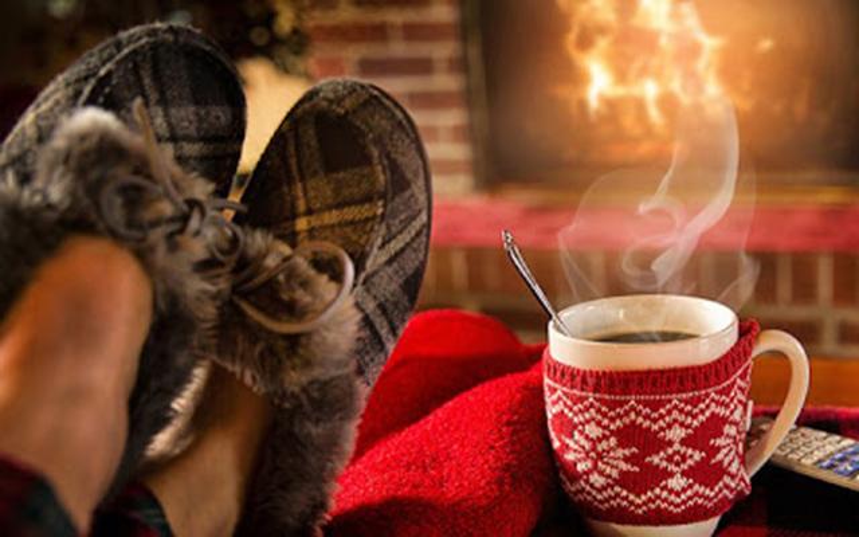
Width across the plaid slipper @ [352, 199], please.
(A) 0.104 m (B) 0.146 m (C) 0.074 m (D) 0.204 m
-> (A)
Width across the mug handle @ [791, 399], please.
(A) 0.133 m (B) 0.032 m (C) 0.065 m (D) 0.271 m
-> (B)
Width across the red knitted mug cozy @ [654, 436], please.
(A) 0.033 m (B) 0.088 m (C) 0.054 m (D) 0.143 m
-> (B)
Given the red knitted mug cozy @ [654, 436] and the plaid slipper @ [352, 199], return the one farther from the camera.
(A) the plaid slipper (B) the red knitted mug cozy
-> (A)
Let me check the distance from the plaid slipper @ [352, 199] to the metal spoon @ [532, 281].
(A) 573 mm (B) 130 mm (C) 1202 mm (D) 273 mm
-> (B)
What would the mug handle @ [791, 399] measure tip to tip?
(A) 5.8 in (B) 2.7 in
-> (B)
